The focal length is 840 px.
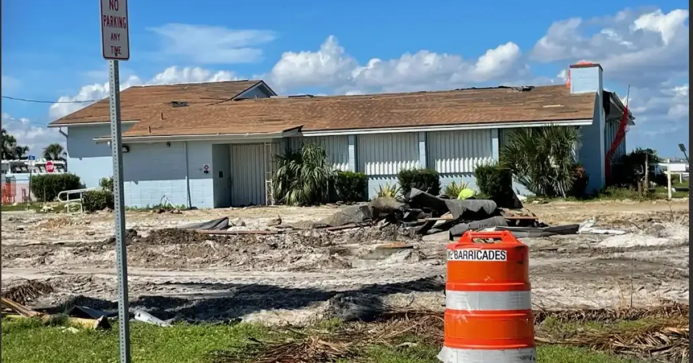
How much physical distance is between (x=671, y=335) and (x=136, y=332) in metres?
5.17

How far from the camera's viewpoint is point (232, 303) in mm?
10859

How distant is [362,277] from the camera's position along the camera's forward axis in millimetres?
13609

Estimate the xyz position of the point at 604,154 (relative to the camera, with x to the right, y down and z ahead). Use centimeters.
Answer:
(960, -100, 3117)

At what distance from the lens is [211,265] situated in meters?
16.2

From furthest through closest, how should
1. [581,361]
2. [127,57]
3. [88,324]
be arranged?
[88,324]
[581,361]
[127,57]

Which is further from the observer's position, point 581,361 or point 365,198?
point 365,198

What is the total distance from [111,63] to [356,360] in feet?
10.4

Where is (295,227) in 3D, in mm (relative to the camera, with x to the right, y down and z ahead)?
(-1289, 1171, 21359)

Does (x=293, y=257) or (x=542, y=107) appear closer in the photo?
(x=293, y=257)

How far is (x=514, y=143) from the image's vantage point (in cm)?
2895

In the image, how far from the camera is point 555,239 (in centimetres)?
1789

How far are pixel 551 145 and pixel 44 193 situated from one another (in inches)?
913

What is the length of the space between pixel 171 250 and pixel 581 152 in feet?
56.5

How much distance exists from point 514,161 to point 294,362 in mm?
22852

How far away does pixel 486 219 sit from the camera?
62.7 ft

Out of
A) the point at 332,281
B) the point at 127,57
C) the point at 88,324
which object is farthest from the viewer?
the point at 332,281

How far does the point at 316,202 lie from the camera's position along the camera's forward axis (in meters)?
29.9

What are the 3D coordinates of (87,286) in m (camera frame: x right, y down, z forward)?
(-4.00, 1.63, 12.93)

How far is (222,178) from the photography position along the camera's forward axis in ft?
104

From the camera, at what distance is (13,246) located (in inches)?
792

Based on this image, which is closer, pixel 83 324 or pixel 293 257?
pixel 83 324

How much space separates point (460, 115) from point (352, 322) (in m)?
22.3
